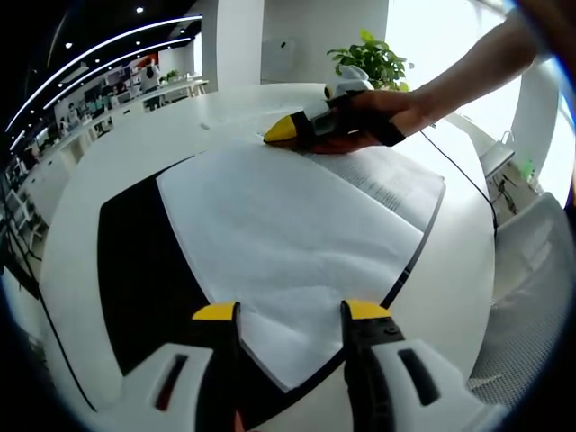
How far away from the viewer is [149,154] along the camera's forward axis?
0.285 metres

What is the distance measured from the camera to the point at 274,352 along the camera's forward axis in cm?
9.9

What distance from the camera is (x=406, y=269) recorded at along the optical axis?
5.80 inches

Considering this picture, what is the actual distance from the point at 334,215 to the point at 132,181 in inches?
11.94

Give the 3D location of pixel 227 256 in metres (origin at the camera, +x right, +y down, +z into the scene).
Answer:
(-0.052, 0.033, 0.148)

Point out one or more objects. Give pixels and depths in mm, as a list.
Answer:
- blank page (280, 226): 171 mm

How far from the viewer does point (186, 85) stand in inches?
64.74

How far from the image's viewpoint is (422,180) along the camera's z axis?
0.793 feet

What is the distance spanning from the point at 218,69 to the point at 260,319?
2884 millimetres

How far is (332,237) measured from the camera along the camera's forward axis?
0.164m

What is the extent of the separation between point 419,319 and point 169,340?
19.6 cm

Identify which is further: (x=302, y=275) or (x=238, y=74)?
(x=238, y=74)

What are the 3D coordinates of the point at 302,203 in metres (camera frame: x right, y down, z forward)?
(0.012, -0.012, 0.191)

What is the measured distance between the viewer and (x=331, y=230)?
168 mm

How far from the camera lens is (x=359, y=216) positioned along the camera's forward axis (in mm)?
181

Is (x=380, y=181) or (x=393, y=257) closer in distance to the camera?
(x=393, y=257)

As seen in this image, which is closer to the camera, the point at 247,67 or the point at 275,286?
the point at 275,286

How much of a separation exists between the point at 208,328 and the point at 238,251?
81 millimetres
